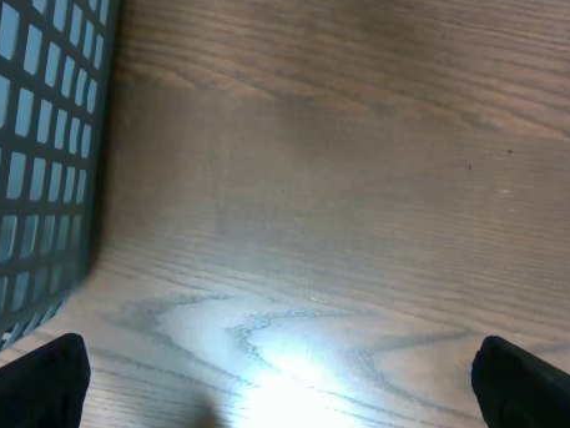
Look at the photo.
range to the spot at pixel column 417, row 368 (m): 0.361
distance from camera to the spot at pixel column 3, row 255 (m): 0.224
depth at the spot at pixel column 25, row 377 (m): 0.077
